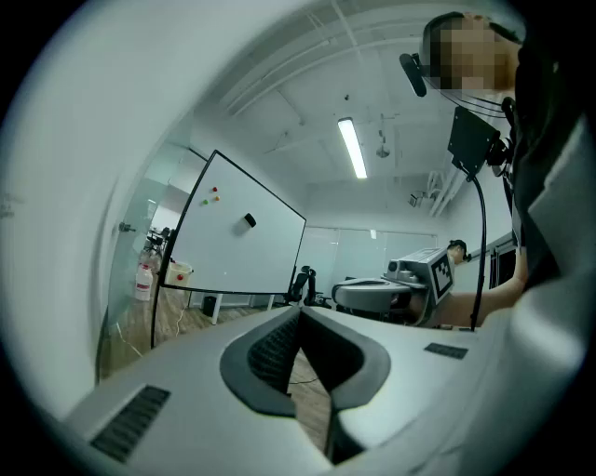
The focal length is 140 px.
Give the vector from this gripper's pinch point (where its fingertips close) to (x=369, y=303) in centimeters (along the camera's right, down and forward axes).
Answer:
(8.2, 3.1, 4.7)

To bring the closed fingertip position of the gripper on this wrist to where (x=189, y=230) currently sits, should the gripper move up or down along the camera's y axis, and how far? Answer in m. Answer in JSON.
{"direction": "up", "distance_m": 0.091}

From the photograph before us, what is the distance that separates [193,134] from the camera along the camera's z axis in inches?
63.17

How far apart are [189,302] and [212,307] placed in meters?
0.453

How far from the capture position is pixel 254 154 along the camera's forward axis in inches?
104.51

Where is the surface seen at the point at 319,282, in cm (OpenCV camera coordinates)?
(57.8, 118.3, 351.2)

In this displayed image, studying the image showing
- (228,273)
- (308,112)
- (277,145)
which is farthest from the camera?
(277,145)

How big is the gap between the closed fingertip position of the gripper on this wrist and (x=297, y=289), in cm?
321.4

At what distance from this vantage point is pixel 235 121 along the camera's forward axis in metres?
2.138

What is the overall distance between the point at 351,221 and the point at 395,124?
239.8 cm

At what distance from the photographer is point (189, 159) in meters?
2.788

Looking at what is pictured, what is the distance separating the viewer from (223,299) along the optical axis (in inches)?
91.46

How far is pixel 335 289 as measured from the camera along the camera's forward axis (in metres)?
0.177

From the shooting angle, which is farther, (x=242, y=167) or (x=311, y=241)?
(x=311, y=241)

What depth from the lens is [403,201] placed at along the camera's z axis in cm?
301.3

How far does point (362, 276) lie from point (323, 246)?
1248 millimetres

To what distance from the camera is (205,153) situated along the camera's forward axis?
1.847 meters

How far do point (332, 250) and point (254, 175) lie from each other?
8.513ft

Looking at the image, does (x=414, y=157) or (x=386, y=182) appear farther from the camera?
(x=386, y=182)

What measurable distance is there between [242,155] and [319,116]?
5.305 feet

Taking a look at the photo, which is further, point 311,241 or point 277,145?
point 311,241

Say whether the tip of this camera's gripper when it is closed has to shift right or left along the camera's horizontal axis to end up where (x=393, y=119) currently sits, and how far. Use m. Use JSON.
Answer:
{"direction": "right", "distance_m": 1.526}

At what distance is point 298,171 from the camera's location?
3.782m

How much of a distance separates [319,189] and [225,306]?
3.906 metres

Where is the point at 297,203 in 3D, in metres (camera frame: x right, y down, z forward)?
(0.001, -0.968, 3.992)

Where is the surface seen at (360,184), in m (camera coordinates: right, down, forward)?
(1.768, -1.458, 3.607)

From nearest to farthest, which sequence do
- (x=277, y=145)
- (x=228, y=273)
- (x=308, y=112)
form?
(x=228, y=273) < (x=308, y=112) < (x=277, y=145)
